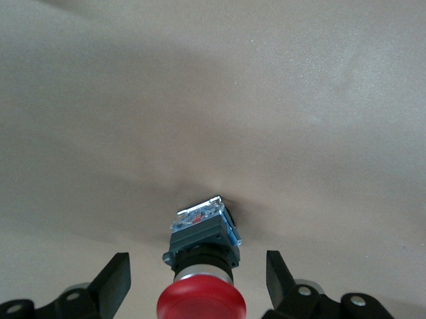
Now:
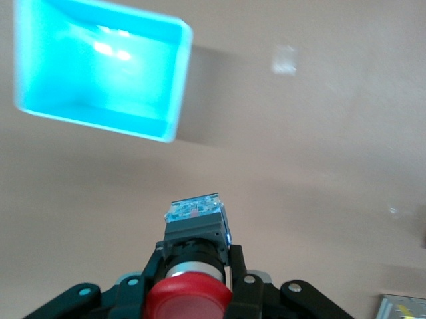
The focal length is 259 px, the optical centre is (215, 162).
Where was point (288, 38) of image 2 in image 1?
out of view
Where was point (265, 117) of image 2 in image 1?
out of view
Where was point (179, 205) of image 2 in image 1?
moved
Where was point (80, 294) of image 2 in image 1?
on the gripper
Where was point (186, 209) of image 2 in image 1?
moved
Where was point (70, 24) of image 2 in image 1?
out of view
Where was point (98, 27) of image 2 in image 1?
out of view
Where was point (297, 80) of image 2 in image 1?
out of view
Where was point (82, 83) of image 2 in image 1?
out of view
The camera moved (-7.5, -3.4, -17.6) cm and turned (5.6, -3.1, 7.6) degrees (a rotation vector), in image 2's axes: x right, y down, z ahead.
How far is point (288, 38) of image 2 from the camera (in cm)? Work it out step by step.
Match in image 1: out of view, so can't triangulate
Depth by eye ≈ 28.8 cm
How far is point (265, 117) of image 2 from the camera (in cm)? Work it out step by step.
Match in image 1: out of view, so can't triangulate
Depth by eye ≈ 31.2 cm
